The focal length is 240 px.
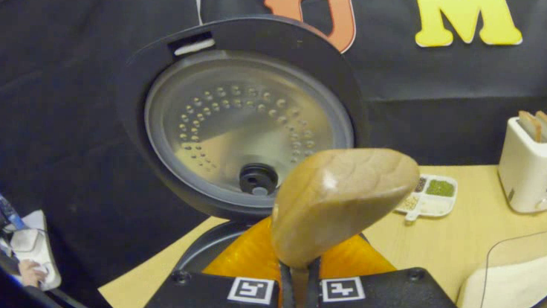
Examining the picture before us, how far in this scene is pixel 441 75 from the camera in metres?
0.529

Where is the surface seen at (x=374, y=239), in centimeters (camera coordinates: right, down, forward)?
(19.1, 20.0, 41.5)

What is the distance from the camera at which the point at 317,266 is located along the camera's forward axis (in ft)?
0.295

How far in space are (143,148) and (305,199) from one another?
0.182m

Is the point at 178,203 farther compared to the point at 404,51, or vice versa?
the point at 178,203

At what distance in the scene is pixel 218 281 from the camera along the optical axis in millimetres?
74

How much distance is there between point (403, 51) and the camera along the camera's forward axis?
55.6cm

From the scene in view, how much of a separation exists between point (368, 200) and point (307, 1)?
2.596ft

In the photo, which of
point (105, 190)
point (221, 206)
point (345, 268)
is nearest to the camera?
point (345, 268)

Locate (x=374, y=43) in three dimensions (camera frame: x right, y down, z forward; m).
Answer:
(0.295, -0.361, 0.582)

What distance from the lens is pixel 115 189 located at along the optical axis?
0.806m

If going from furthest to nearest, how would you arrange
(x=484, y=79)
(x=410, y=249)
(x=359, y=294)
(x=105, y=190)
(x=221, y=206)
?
(x=105, y=190) → (x=484, y=79) → (x=410, y=249) → (x=221, y=206) → (x=359, y=294)

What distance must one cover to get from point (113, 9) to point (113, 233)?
41.18 inches

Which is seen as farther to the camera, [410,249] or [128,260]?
[128,260]

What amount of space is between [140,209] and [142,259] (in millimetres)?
299

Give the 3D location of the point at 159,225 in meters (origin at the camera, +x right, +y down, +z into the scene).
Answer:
(-0.508, 0.374, 0.940)

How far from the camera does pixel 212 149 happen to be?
0.212 metres

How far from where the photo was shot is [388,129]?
673 millimetres

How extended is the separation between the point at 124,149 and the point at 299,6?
0.877 m

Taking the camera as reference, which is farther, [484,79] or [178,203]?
[178,203]

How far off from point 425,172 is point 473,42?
0.467 meters

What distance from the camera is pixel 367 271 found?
0.086 meters

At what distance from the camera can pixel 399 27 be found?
0.528m
